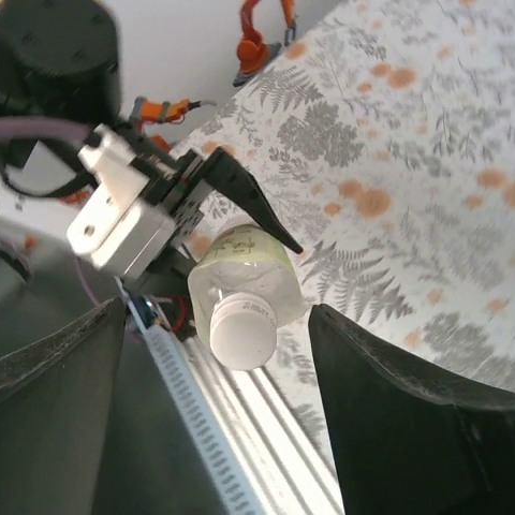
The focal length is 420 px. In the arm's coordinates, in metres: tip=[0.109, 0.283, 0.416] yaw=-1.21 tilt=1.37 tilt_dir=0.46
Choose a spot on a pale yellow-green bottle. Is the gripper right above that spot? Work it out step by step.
Pale yellow-green bottle: pixel (238, 284)
Going straight down, the gripper lands at: (259, 340)
Gap right in the picture ≈ -0.018 m
Gap up in the picture ≈ 0.037 m
Picture right, in the arm's axes = (cos(yaw), sin(yaw)) = (cos(-1.21), sin(-1.21)) = (0.353, -0.936)
Picture up, in the arm's axes = (-sin(yaw), cos(yaw)) = (0.936, 0.353)
Move = gap right * picture right + gap up * picture up = -0.018 * (0.353, -0.936) + 0.037 * (0.936, 0.353) = (0.028, 0.030) m
Target = tip + move = (0.109, 0.283) + (0.028, 0.030) = (0.137, 0.313) m
Distance to move = sqrt(0.028^2 + 0.030^2) = 0.041 m
Lined up (within 0.02 m)? 0.041 >= 0.02, so no
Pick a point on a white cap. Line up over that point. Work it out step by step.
White cap: pixel (244, 319)
Going straight down, the gripper lands at: (259, 340)
Gap right in the picture ≈ -0.004 m
Gap up in the picture ≈ 0.008 m
Picture right, in the arm's axes = (cos(yaw), sin(yaw)) = (cos(-1.21), sin(-1.21)) = (0.353, -0.936)
Picture up, in the arm's axes = (-sin(yaw), cos(yaw)) = (0.936, 0.353)
Move = gap right * picture right + gap up * picture up = -0.004 * (0.353, -0.936) + 0.008 * (0.936, 0.353) = (0.006, 0.007) m
Target = tip + move = (0.109, 0.283) + (0.006, 0.007) = (0.115, 0.290) m
Distance to move = sqrt(0.006^2 + 0.007^2) = 0.009 m
Lined up already (within 0.02 m)? 0.009 < 0.02, so yes
